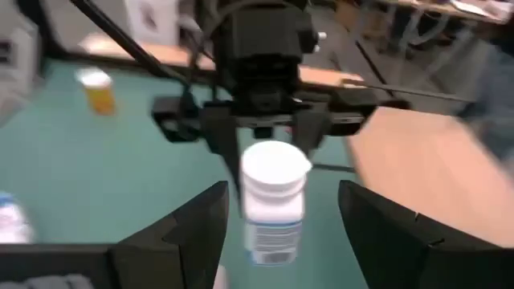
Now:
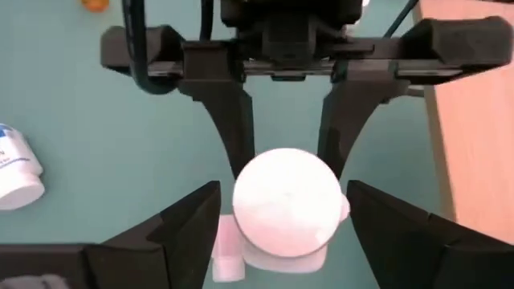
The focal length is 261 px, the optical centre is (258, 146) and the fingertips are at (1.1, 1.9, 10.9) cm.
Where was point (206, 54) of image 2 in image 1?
[218, 108]
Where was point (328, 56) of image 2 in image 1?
[285, 112]
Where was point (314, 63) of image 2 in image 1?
[279, 115]
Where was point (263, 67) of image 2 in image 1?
[250, 119]
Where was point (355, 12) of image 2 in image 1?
[297, 84]
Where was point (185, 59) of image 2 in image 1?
[203, 114]
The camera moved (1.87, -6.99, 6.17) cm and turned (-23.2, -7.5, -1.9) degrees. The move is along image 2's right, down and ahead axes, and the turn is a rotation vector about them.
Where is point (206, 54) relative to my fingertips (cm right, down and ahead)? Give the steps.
Match in image 1: (218, 108)
Lens distortion: small
With the camera's turn undone = (218, 108) rotated by (23.2, 7.5, 1.9) degrees = (253, -14)
Disparity in y = -14 - 54 = -68 px
Pixels from centre = -14 - 146 = -160 px
Depth = (focal length * move down - pixels from centre * move ahead) / disparity = (261 * (-6.99) - (-160) * 6.17) / (-68) = (-1824.39 - (-987.2)) / (-68) = -837.19 / (-68) = 12.3 cm
Right of the camera = (x - centre x) * depth / focal length = (206 - 258) * 12.3 / 261 = -2.5 cm
Down from the camera = (y - centre y) * depth / focal length = (54 - 146) * 12.3 / 261 = -4.3 cm
From the fingertips = (right, down, depth) - fingertips = (-2.5, -4.3, 12.3) - (1.1, 1.9, 10.9) = (-3.6, -6.2, 1.4) cm
Between the fingers? no
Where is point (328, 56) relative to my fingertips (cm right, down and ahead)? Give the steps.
Match in image 1: (285, 112)
Lens distortion: small
With the camera's turn undone = (285, 112) rotated by (23.2, 7.5, 1.9) degrees = (331, -9)
Disparity in y = -9 - 56 = -65 px
Pixels from centre = -9 - 146 = -155 px
Depth = (focal length * move down - pixels from centre * move ahead) / disparity = (261 * (-6.99) - (-155) * 6.17) / (-65) = (-1824.39 - (-956.35)) / (-65) = -868.04 / (-65) = 13.4 cm
Right of the camera = (x - centre x) * depth / focal length = (328 - 258) * 13.4 / 261 = 3.6 cm
Down from the camera = (y - centre y) * depth / focal length = (56 - 146) * 13.4 / 261 = -4.6 cm
From the fingertips = (right, down, depth) - fingertips = (3.6, -4.6, 13.4) - (1.1, 1.9, 10.9) = (2.5, -6.5, 2.5) cm
Between the fingers? no
